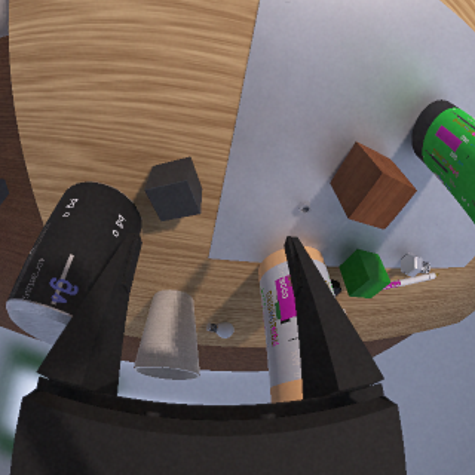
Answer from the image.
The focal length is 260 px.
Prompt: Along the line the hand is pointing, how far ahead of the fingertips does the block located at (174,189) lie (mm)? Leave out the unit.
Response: 30

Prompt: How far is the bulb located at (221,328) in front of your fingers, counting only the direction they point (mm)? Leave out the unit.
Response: 45

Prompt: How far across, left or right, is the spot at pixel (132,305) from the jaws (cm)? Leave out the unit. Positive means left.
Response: 10.9

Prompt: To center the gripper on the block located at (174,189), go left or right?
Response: left

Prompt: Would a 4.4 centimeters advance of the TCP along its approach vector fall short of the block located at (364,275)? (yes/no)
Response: No.

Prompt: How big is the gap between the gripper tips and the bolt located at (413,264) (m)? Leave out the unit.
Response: 0.253

